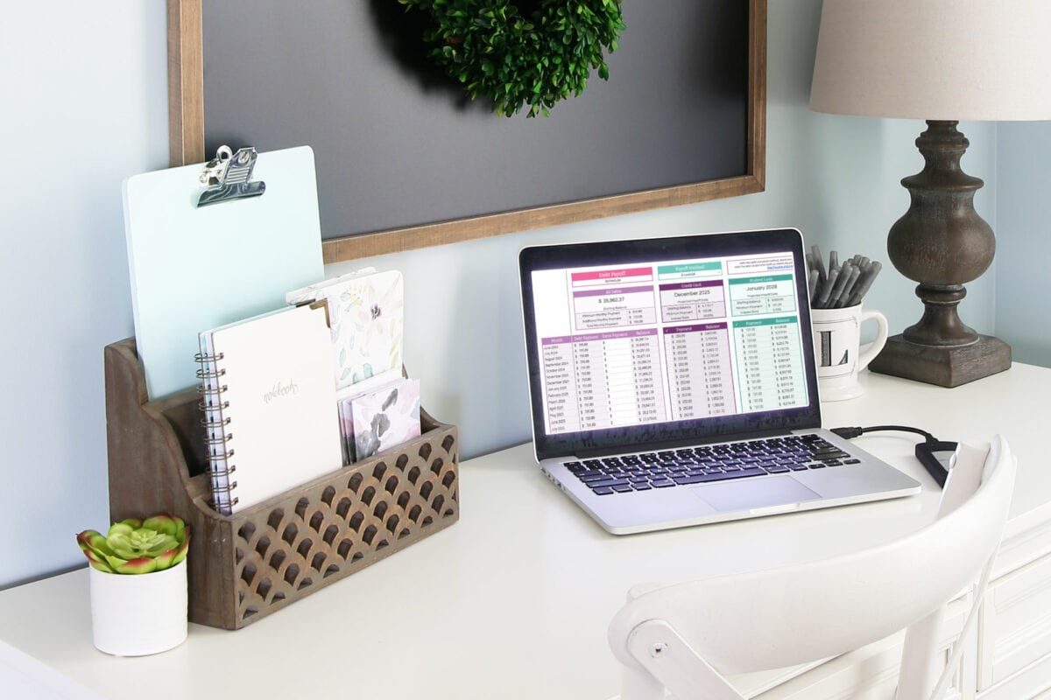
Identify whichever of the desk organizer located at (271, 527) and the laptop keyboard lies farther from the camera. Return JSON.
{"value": "laptop keyboard"}
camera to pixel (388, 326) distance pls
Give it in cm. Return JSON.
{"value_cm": 174}
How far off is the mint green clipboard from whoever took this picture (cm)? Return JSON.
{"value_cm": 164}
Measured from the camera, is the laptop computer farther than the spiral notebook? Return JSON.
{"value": true}
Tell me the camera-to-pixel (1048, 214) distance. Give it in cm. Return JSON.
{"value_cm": 249}
